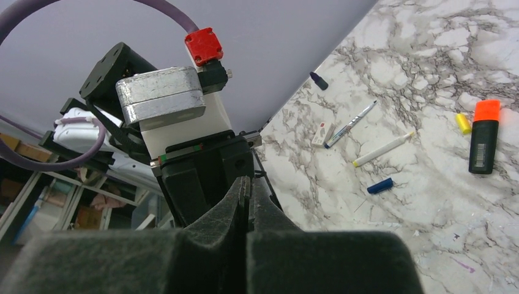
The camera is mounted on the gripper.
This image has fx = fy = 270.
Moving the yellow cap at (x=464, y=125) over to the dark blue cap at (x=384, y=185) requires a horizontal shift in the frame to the left.
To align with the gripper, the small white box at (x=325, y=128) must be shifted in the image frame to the left.
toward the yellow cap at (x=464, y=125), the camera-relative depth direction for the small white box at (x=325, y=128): closer
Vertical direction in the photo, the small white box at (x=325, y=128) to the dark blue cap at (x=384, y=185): down.
